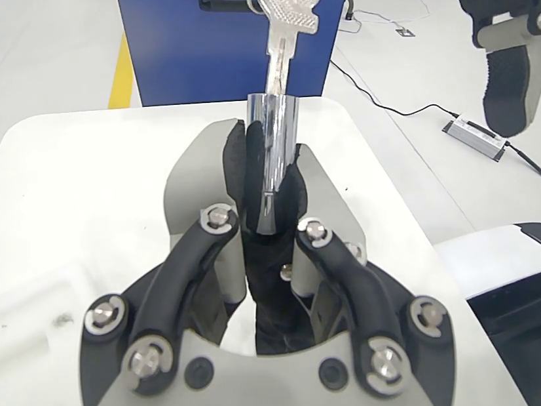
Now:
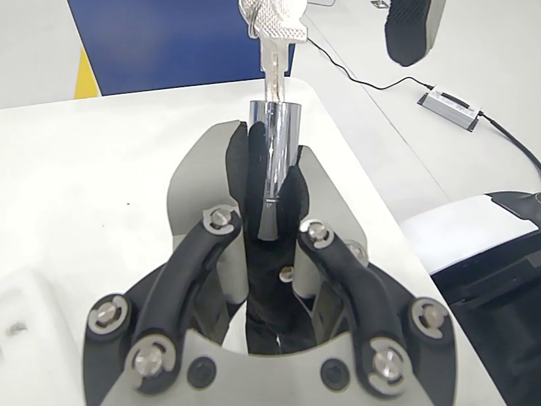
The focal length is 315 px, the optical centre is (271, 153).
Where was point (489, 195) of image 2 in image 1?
[518, 226]
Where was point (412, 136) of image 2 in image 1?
[437, 163]
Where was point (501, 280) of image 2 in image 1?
[531, 313]
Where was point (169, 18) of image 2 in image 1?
[213, 37]
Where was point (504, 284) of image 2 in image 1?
[534, 318]
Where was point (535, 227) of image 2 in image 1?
out of view
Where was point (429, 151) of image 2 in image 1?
[454, 179]
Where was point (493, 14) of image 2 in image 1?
hidden
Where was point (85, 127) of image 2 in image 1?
[129, 135]
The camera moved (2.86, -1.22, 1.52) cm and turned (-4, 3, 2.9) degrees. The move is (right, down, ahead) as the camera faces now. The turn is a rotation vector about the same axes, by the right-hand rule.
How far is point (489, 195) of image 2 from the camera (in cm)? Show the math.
Same point in image 1: (518, 226)
Lens distortion: too large to triangulate
Depth by eye ~ 83.4 cm
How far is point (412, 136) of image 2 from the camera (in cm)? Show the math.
Same point in image 1: (437, 163)
Lens distortion: small
Without the rotation = (437, 163) rotated by (4, -3, -2.9) degrees = (416, 133)
Disparity in x = 416 - 412 = 4 px, too small to triangulate
Depth by eye ~ 146.7 cm
